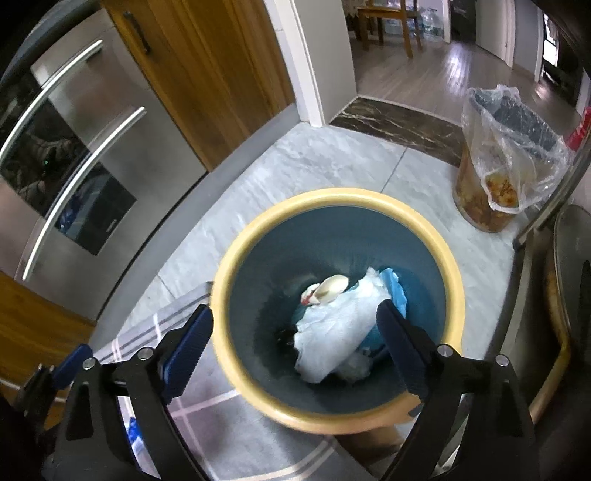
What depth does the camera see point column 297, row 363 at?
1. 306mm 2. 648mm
1
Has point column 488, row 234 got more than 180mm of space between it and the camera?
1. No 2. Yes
2
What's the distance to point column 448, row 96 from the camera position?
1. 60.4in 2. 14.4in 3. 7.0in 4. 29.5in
4
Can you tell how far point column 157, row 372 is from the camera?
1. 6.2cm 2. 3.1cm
1
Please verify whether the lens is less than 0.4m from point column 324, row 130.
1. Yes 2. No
2
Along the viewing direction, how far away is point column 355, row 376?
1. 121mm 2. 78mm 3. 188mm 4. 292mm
4
